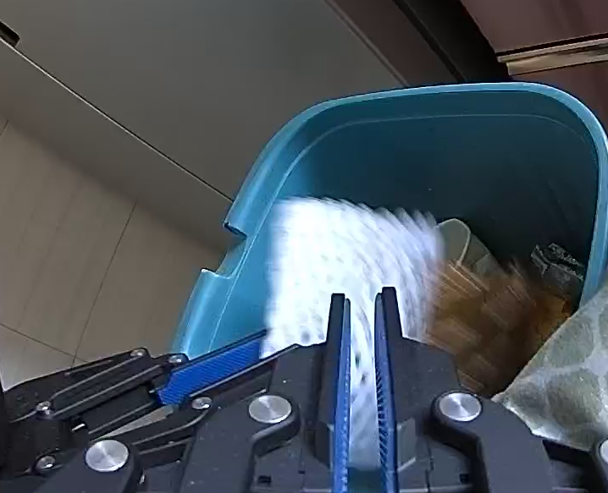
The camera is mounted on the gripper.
nearer to lens (the spot at 489,455 / the spot at 576,153): The spot at 489,455.
closer to viewer the spot at 602,417 vs the spot at 356,67: The spot at 602,417.
the spot at 125,191 camera depth: 44.7 in.
viewer distance to the spot at 98,38: 22.6 in.
est. distance the spot at 602,417 to the spot at 489,455: 1.3 in.
range to the spot at 157,235: 49.0 in.
